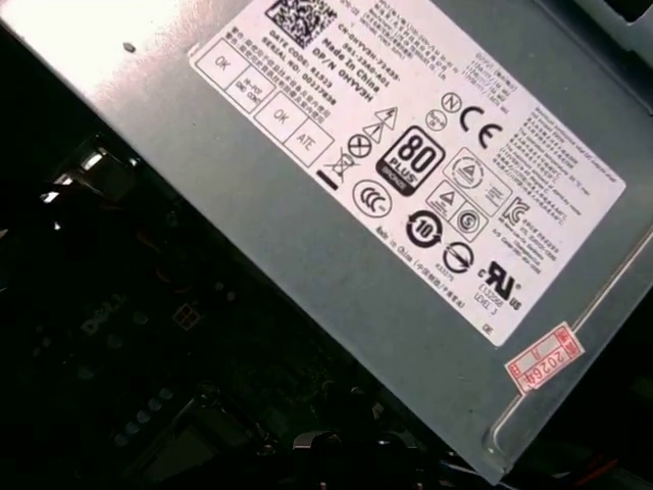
Distance from point (534, 374) to point (332, 237)?
A) 2.7 centimetres
B) 8.0 centimetres
C) 4.6 centimetres
Answer: C)
Has point (332, 237) got more than 20 centimetres of space between it and the camera?
A) Yes
B) No
Answer: B)
What's the camera depth reading for point (534, 374)?
A) 10.8 centimetres
B) 7.5 centimetres
C) 5.3 centimetres
Answer: B)
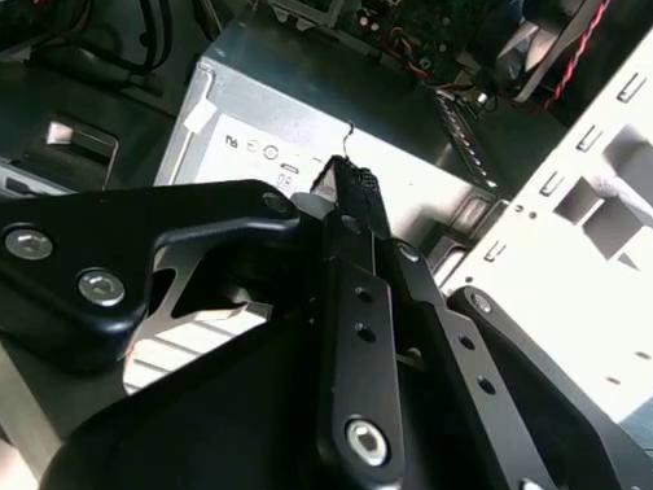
Distance from point (384, 451) to point (64, 197)?
A) 29.2 centimetres
B) 13.8 centimetres
C) 6.6 centimetres
D) 61.8 centimetres
Answer: C)
Has point (577, 322) got more than 33 centimetres of space between it and the camera?
A) No
B) Yes
Answer: B)
What's the camera depth reading for point (176, 68)?
A) 34.6 centimetres
B) 51.5 centimetres
C) 76.8 centimetres
Answer: A)
